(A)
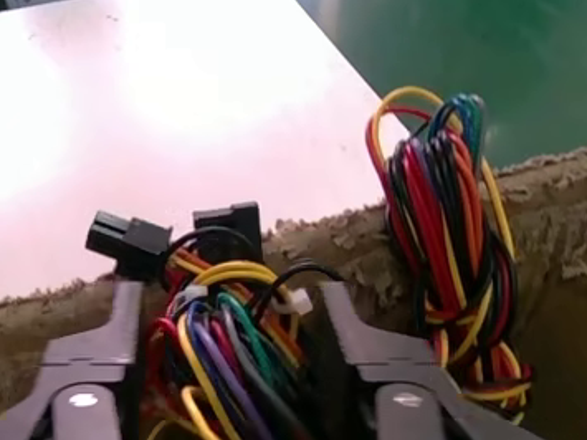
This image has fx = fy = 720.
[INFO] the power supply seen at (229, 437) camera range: 0.152 meters
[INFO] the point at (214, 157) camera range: 0.657 meters
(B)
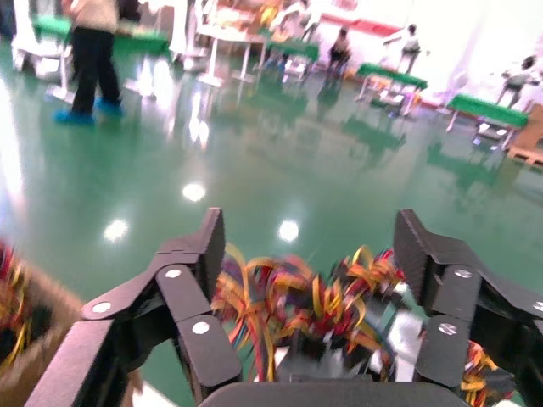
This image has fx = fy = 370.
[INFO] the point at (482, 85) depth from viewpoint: 5.264 meters
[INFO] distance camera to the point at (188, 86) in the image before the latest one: 0.738 meters
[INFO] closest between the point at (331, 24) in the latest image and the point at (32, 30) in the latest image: The point at (32, 30) in the latest image
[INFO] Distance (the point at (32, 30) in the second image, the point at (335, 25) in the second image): 4.048 meters
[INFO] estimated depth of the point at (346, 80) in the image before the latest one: 0.753 meters
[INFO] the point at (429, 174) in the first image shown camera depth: 0.184 meters
